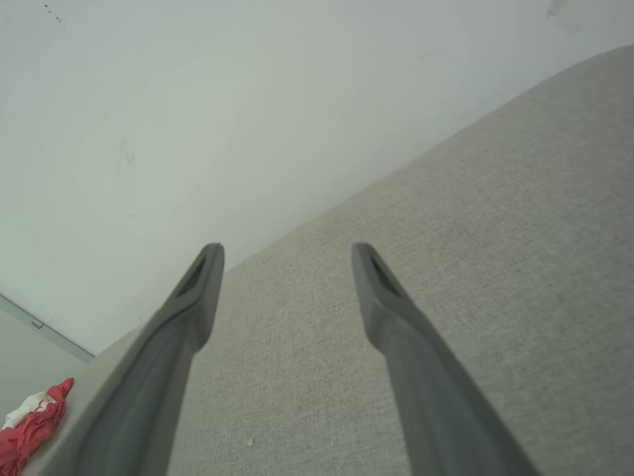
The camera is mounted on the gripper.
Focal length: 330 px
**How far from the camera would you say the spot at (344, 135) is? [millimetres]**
Maybe 611 mm.

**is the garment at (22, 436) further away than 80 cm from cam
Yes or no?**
No.

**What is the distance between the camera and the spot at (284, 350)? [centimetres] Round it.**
Roughly 30 cm from the viewpoint.

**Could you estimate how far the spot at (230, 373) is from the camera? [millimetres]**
It's 319 mm away.

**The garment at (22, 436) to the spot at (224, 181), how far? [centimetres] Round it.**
Estimated: 54 cm.

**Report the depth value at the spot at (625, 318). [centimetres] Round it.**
About 18 cm from the camera.

